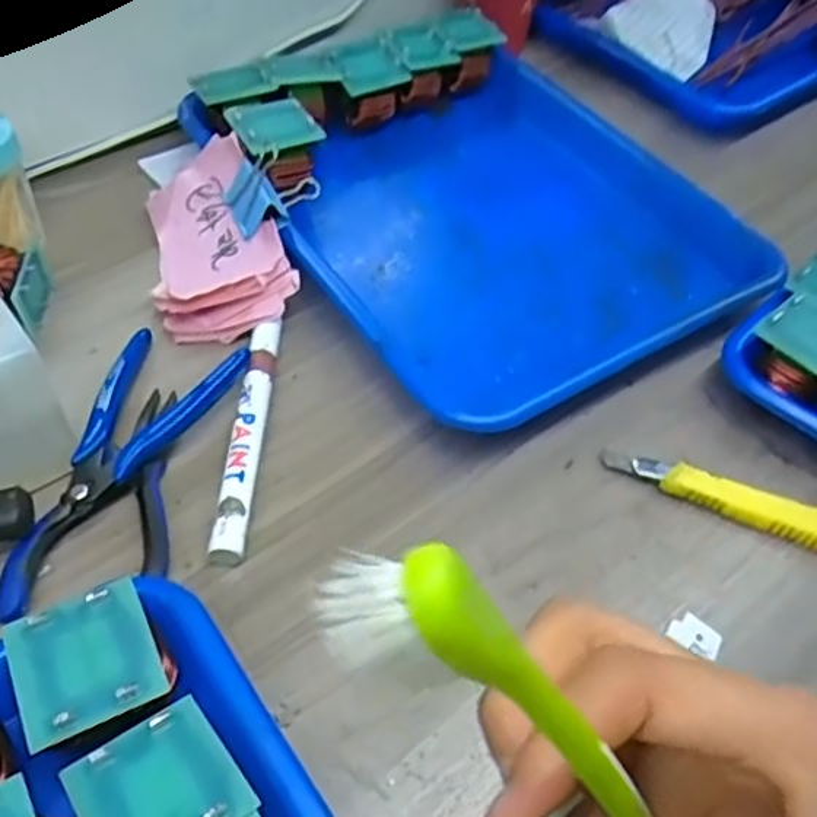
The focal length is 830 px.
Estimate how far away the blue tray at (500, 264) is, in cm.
50.8
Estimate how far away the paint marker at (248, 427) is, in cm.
39.4
